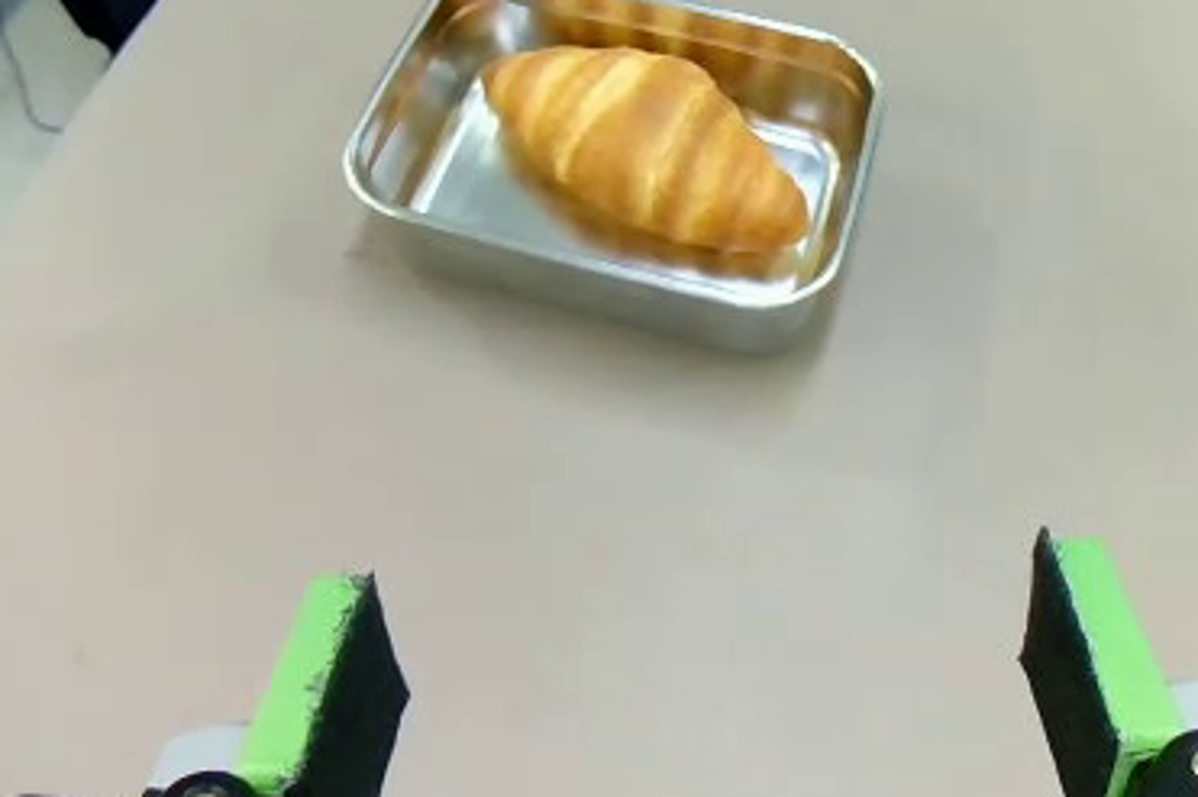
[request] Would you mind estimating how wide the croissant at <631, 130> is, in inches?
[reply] 2.6 inches.
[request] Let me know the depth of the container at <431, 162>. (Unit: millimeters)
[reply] 474 millimeters.
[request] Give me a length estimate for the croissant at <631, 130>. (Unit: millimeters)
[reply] 136 millimeters.
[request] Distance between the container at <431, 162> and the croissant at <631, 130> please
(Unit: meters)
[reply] 0.093 meters.
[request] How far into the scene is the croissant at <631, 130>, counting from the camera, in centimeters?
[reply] 43.6 centimeters.
